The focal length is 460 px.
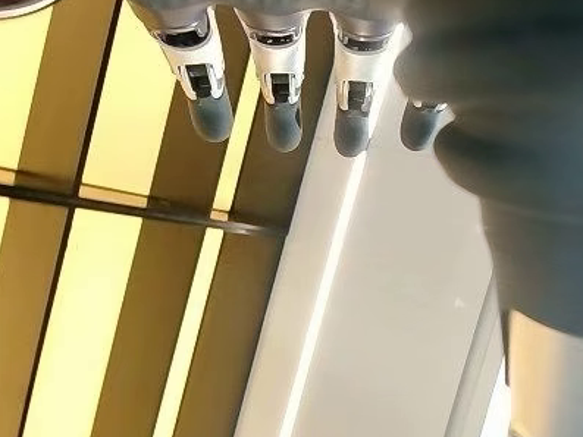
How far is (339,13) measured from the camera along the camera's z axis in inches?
4.48

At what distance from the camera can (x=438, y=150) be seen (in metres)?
0.072

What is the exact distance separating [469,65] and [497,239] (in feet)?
0.088

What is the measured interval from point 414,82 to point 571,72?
22mm

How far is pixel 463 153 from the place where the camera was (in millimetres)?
67

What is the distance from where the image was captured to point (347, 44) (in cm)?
14.2

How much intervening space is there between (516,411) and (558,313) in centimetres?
2.5

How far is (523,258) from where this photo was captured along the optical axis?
0.066m

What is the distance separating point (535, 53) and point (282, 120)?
0.478 ft

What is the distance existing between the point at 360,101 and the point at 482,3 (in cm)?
11.4

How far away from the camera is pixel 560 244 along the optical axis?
61 millimetres

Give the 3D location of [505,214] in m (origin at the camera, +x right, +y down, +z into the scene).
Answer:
(0.031, 0.000, 0.065)

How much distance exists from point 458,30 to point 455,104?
1.0 cm

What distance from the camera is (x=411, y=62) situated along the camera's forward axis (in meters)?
0.067

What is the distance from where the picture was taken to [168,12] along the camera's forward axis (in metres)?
0.110

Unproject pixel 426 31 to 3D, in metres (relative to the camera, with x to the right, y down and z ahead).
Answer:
(0.018, -0.025, 0.062)

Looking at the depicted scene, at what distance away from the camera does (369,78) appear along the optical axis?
0.508ft

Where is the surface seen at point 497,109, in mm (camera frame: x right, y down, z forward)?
(27, -14, 60)
